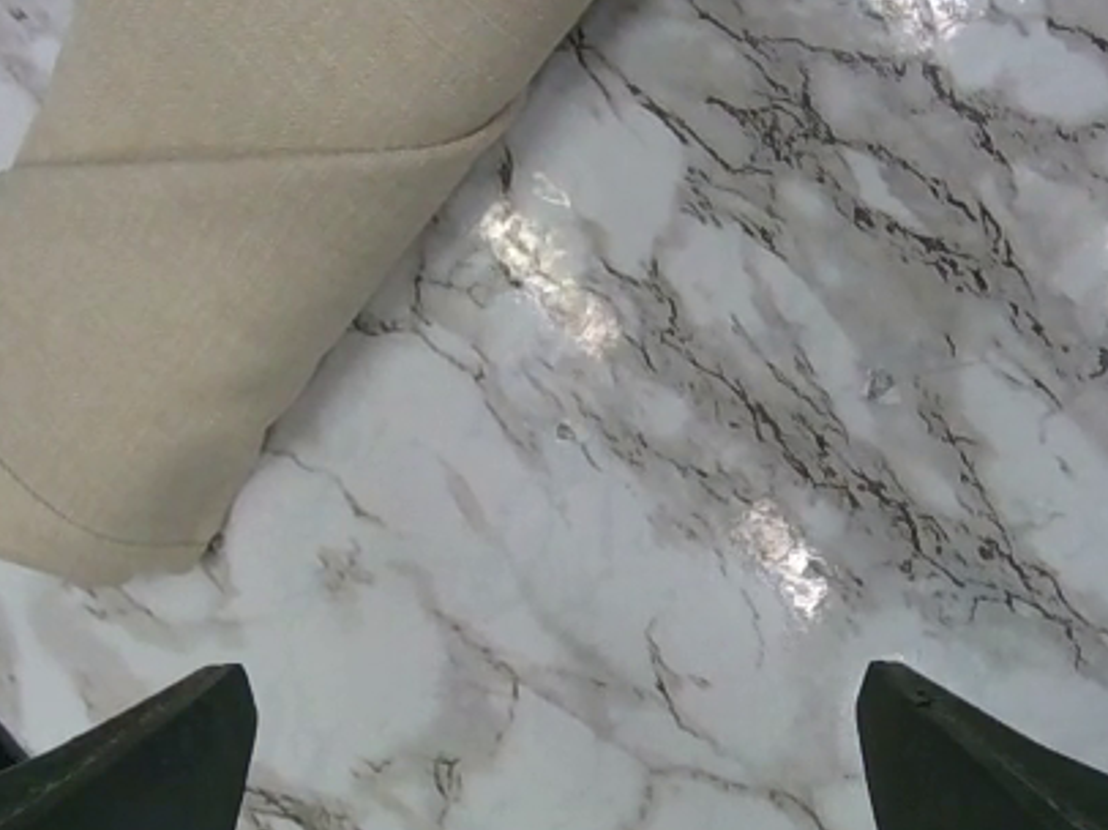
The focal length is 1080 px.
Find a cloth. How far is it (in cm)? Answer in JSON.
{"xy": [293, 64], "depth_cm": 21.0}
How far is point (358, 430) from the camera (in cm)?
26.3
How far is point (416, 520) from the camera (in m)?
0.265
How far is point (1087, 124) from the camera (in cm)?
19.4
